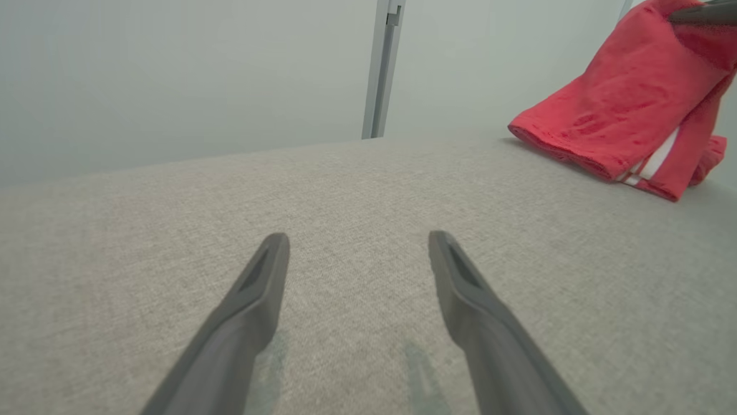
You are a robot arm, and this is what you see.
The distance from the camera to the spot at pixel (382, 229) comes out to 18.8cm.
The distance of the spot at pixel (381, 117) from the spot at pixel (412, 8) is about 21.6cm.
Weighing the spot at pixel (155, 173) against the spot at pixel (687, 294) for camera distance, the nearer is the spot at pixel (687, 294).
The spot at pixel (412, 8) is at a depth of 68.6cm.
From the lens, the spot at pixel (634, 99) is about 33.0cm away.
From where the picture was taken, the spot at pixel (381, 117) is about 76.1cm away.
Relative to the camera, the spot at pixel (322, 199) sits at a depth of 21.5cm.
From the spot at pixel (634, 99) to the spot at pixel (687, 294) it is 23.3cm.
